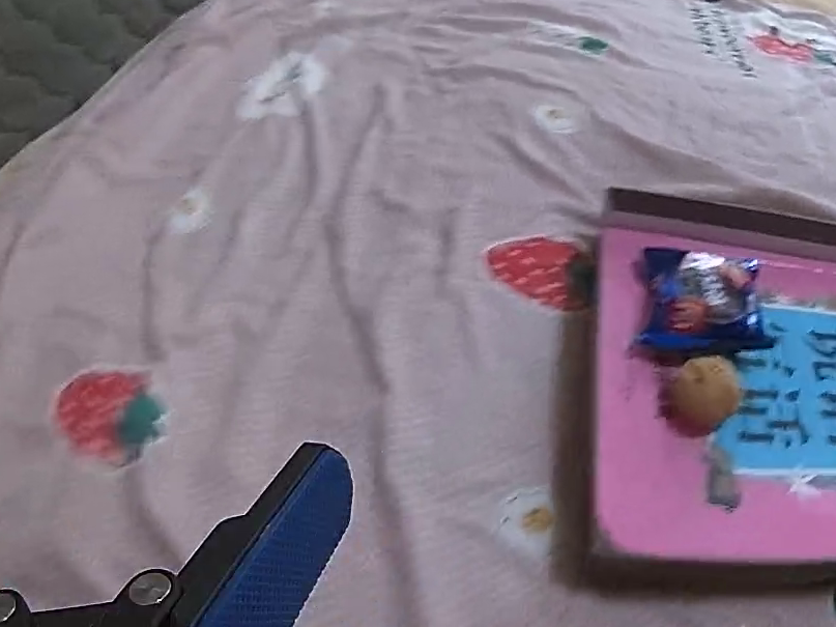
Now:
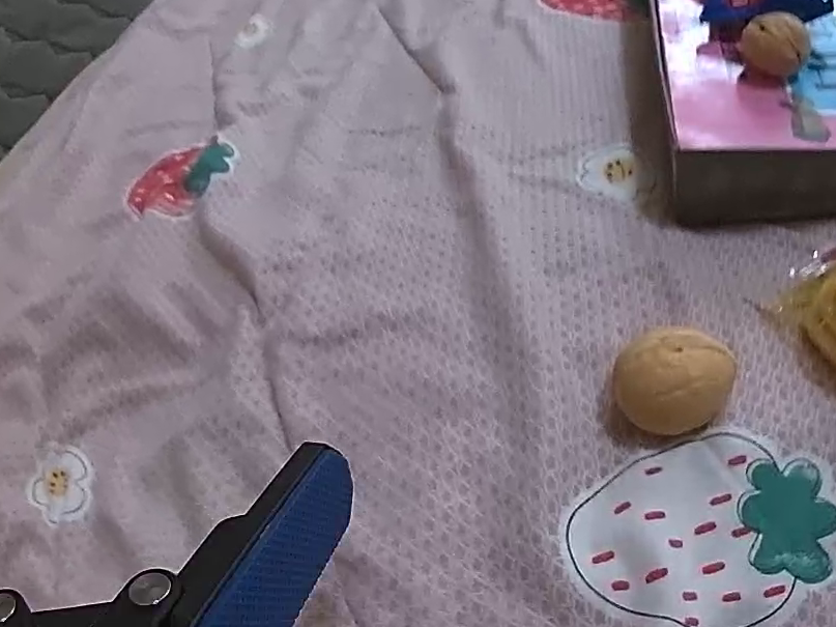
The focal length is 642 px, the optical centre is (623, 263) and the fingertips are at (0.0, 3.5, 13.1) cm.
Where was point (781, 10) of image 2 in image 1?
[721, 353]
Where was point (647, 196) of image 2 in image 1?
[561, 554]
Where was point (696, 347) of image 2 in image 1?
out of view
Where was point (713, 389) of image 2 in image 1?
out of view
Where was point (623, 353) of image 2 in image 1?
out of view
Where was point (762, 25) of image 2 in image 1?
[699, 374]
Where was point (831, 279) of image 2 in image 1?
out of view
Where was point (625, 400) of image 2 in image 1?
out of view
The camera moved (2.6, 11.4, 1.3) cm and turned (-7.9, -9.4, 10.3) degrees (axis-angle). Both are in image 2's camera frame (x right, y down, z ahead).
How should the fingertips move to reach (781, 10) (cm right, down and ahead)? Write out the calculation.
In image 1: (721, 353)
Lens distortion: too large to triangulate
Depth by eye ≈ 31.2 cm
Right of the camera ≈ 8.3 cm
Down from the camera ≈ -13.3 cm
Offset = (right, down, depth) − fingertips = (8.3, -13.3, 31.2) − (0.0, 3.5, 13.1) = (8.3, -16.8, 18.1) cm
Between the fingers? no
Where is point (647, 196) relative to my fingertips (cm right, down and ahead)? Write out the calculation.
In image 1: (561, 554)
Lens distortion: too large to triangulate
Depth by eye ≈ 25.0 cm
Right of the camera = (x − centre x) × depth ÷ focal length = (647 − 623) × 25.0 ÷ 642 = 0.9 cm
Down from the camera = (y − centre y) × depth ÷ focal length = (196 − 263) × 25.0 ÷ 642 = -2.6 cm
Offset = (right, down, depth) − fingertips = (0.9, -2.6, 25.0) − (0.0, 3.5, 13.1) = (0.9, -6.1, 11.9) cm
Between the fingers? no
